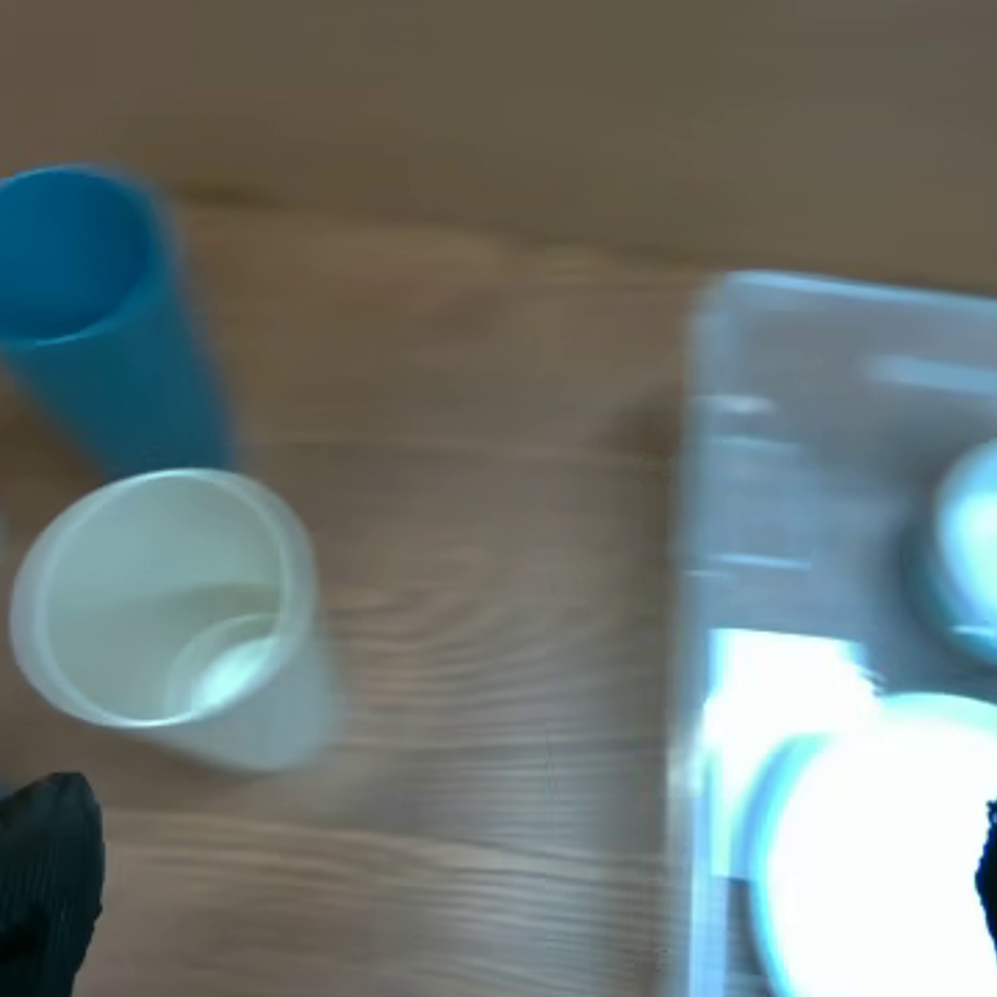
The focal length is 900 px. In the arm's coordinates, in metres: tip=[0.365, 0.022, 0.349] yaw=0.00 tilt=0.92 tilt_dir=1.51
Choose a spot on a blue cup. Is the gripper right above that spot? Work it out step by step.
Blue cup: at (56, 272)
Where the gripper would land: (477, 915)
Gap right in the picture ~ -0.204 m
Gap up in the picture ~ 0.258 m
Picture right, in the arm's axes = (cos(yaw), sin(yaw)) = (cos(0.00), sin(0.00)) = (1.000, 0.000)
Picture up, in the arm's axes = (-sin(yaw), cos(yaw)) = (0.000, 1.000)
Move = gap right * picture right + gap up * picture up = -0.204 * (1.000, 0.000) + 0.258 * (0.000, 1.000) = (-0.204, 0.258) m
Target = tip + move = (0.365, 0.022) + (-0.204, 0.258) = (0.161, 0.280) m
Length of the move = sqrt((-0.204)**2 + 0.258**2) = 0.329 m
Lined up (within 0.02 m)? 0.329 >= 0.02, so no
